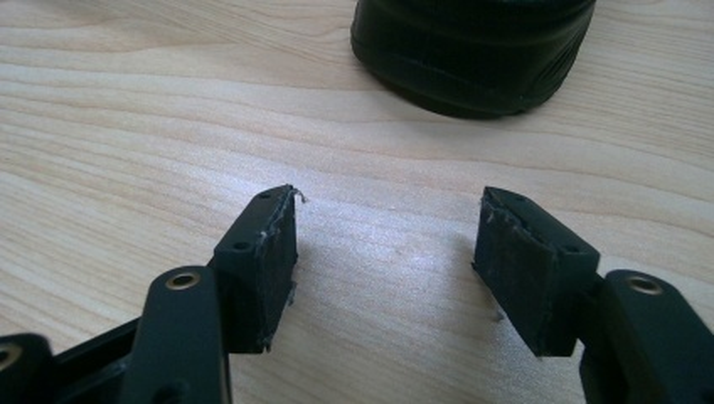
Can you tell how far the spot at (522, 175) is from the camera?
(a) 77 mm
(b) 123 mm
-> b
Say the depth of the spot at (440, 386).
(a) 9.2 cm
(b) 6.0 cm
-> a
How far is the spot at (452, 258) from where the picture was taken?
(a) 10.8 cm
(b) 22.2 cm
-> a
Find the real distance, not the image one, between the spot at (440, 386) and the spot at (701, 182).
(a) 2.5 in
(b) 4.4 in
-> b
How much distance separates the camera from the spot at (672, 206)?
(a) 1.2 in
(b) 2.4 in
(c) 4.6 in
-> c
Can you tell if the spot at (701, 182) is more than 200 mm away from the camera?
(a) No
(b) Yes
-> a
